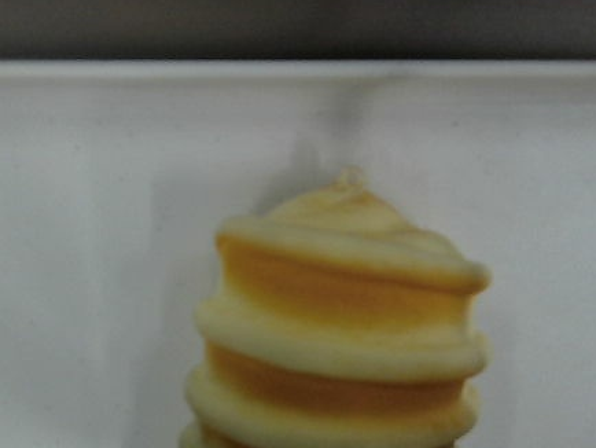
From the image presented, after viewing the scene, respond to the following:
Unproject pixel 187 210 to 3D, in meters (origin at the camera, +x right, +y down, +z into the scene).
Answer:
(-0.027, -0.003, 0.156)

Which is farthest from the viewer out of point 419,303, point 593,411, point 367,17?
point 593,411

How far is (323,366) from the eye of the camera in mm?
121

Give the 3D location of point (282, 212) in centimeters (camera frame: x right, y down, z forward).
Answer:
(-0.4, -0.3, 14.2)

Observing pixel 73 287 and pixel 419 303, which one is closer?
pixel 419 303

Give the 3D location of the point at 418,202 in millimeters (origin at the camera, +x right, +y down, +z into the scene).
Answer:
(30, -5, 161)

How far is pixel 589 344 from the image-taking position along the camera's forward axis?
0.574 feet

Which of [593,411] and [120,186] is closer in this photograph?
[120,186]

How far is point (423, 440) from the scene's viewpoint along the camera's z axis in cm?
12.6

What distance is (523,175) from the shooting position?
0.527ft

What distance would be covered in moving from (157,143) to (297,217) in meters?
0.040

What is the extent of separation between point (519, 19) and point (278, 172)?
6.7 cm

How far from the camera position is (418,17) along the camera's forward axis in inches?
5.97

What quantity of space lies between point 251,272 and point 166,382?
0.058 m

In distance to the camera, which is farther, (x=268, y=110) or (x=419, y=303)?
(x=268, y=110)

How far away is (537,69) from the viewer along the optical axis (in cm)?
15.2

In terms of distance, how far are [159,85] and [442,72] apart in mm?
66

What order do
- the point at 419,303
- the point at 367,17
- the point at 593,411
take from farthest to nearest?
the point at 593,411, the point at 367,17, the point at 419,303

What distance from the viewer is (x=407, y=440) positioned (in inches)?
4.90

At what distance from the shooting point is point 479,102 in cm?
15.5

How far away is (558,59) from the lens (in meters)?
0.158

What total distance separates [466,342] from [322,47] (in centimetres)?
7.4

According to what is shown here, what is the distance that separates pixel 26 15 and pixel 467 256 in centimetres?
12.0
